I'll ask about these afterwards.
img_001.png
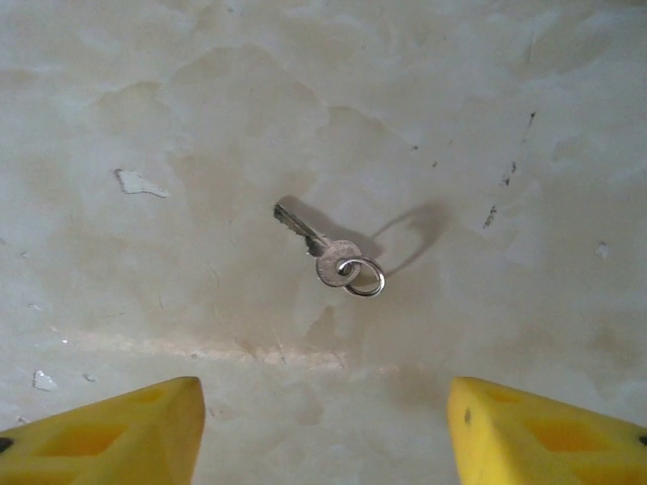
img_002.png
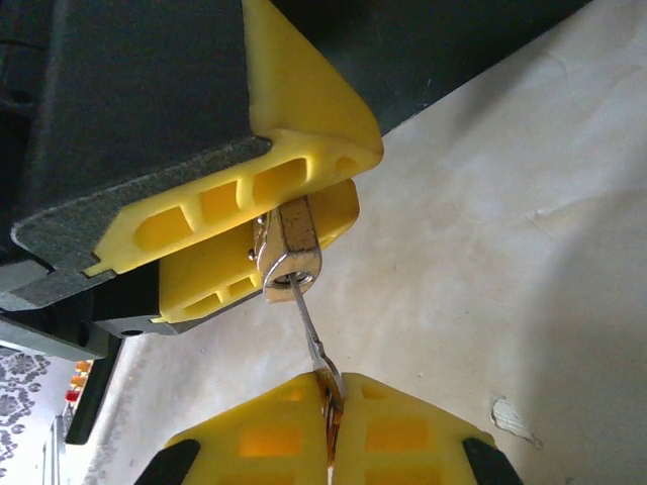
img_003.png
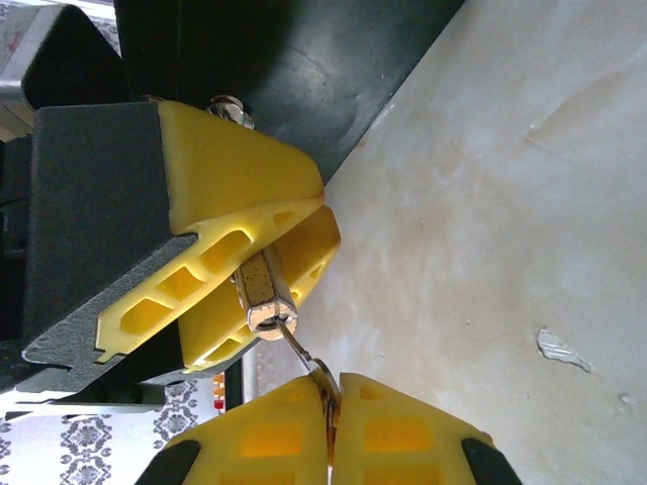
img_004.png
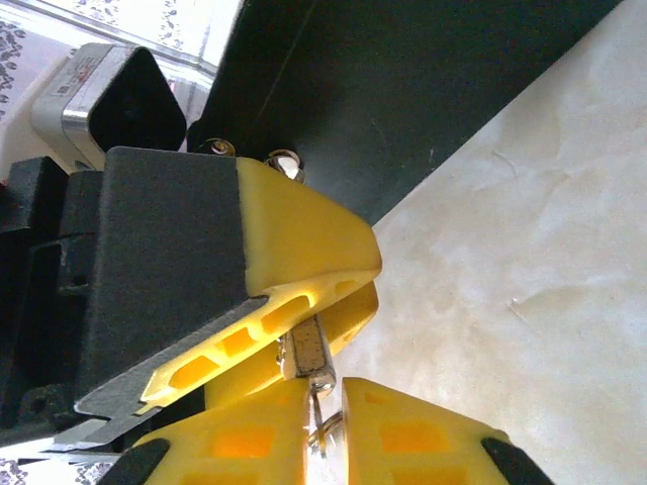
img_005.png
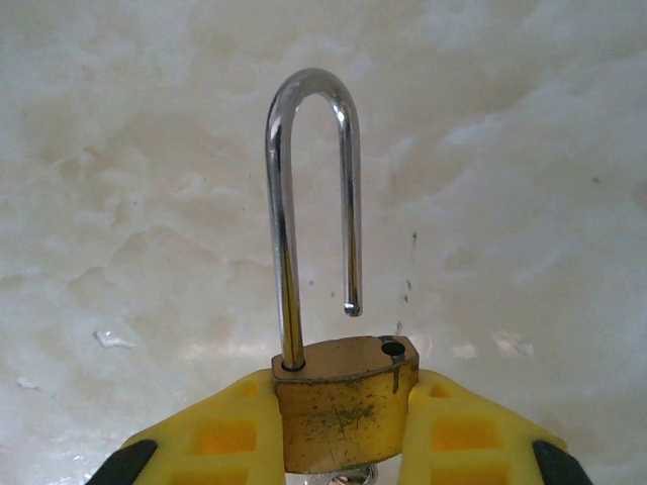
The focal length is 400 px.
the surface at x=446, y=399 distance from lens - 8 cm
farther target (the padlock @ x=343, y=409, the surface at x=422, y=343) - the surface at x=422, y=343
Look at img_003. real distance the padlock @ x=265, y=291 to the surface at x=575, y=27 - 8 cm
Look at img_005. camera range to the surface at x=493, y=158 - 11 cm
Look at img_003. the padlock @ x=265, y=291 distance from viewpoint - 9 cm
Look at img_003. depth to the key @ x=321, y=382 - 8 cm
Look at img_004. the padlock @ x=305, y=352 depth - 9 cm
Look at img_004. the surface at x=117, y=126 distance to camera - 13 cm
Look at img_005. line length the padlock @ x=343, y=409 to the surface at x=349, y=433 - 1 cm
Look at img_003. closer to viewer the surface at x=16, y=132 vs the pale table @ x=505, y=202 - the pale table @ x=505, y=202
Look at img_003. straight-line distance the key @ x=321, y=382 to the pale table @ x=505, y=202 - 6 cm
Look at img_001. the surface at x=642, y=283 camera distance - 13 cm
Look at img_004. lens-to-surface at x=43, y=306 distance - 9 cm
